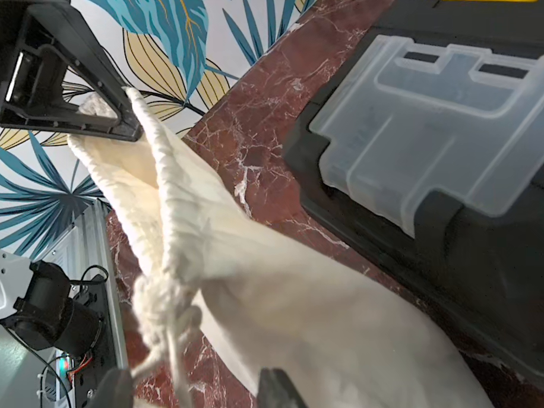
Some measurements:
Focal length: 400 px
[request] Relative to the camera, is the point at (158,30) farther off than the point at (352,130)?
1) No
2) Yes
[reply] 2) Yes
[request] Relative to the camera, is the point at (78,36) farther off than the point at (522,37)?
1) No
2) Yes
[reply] 1) No
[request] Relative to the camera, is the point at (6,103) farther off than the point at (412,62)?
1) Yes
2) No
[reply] 2) No
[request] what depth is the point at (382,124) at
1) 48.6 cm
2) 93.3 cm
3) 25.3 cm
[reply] 3) 25.3 cm
